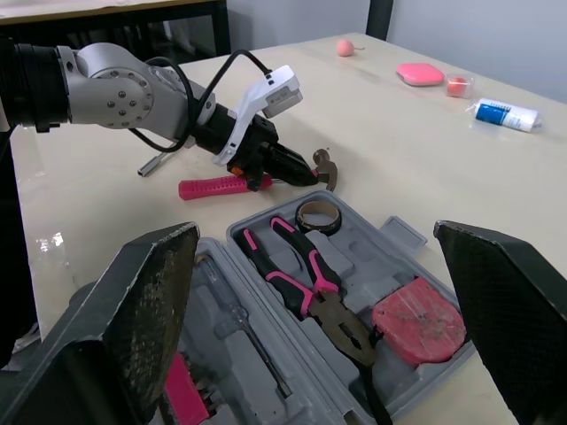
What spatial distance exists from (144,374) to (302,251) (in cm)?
23.9

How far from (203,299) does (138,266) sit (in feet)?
0.710

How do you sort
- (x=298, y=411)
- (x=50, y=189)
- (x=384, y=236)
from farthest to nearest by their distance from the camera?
(x=50, y=189)
(x=384, y=236)
(x=298, y=411)

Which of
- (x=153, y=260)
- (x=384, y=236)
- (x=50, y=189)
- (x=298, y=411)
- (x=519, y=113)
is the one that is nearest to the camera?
(x=153, y=260)

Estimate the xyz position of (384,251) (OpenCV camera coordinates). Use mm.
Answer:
(92, 36, 307)

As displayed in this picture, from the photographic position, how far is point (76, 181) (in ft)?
1.334

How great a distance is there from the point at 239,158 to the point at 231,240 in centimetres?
9.3

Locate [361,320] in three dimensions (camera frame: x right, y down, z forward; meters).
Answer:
(0.059, 0.081, 0.256)

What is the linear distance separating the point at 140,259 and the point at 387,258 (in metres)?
0.266

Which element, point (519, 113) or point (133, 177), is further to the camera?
point (519, 113)

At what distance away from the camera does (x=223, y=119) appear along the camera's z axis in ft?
1.121

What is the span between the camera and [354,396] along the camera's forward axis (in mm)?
211

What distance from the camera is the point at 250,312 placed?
0.840 feet

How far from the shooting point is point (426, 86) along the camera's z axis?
25.79 inches

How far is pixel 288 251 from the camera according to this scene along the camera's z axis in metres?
0.310

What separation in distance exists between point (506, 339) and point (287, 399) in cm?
17.4

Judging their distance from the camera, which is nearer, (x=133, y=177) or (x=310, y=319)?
(x=310, y=319)

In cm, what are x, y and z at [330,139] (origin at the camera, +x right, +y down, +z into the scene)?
(7.0, -10.2, 49.1)

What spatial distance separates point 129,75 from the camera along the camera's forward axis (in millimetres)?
278

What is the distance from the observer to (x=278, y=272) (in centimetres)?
27.9

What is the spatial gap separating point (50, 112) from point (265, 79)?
183mm

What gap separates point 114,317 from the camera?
0.057 m
